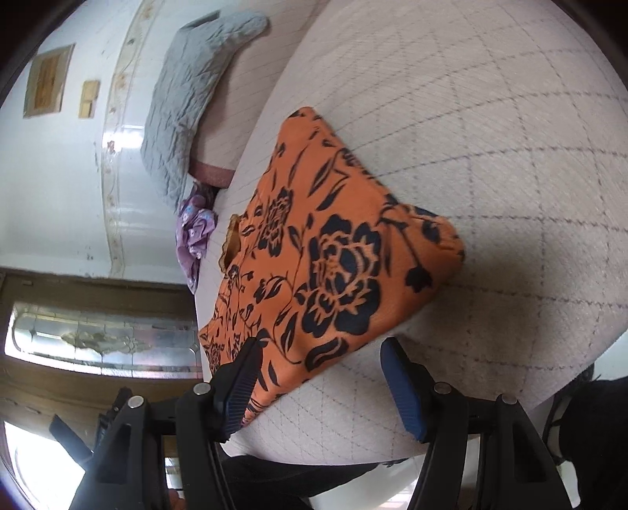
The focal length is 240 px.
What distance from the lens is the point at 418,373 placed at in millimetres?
87

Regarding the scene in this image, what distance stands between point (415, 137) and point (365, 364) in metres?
0.154

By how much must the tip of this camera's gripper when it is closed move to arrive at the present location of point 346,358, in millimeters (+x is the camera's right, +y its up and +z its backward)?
(19, -23, -37)

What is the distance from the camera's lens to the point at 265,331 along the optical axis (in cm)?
19.6

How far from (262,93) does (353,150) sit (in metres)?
0.517

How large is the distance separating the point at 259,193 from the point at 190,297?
1.295 meters

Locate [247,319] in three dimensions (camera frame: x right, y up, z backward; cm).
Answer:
(-7.8, -4.8, -25.7)

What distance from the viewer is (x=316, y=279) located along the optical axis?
0.521ft

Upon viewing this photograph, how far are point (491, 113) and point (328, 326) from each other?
0.508 feet

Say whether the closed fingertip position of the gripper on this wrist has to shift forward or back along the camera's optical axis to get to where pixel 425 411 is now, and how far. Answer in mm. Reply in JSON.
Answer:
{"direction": "back", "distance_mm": 62}

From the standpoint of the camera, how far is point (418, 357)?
0.121m

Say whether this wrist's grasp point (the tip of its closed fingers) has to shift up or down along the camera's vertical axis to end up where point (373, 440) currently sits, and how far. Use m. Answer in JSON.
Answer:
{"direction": "down", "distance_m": 0.081}

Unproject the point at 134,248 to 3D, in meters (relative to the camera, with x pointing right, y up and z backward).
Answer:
(-1.084, 0.162, -1.109)

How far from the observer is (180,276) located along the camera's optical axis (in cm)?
136.0

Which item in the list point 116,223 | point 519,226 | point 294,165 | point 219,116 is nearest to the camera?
point 519,226

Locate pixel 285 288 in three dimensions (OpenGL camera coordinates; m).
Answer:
(-0.027, -0.010, -0.199)

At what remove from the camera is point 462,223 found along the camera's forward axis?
103 mm

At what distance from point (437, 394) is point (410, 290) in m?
0.046

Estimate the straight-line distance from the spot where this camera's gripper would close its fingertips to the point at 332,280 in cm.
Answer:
3.6

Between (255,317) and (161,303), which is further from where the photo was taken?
(161,303)

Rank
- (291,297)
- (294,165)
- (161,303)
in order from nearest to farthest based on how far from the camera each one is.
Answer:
(291,297) → (294,165) → (161,303)

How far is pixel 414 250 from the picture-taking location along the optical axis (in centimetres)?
9.3

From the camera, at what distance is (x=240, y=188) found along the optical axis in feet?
1.694

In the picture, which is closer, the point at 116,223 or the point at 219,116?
the point at 219,116

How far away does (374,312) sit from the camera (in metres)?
0.115

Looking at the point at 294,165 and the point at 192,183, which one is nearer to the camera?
the point at 294,165
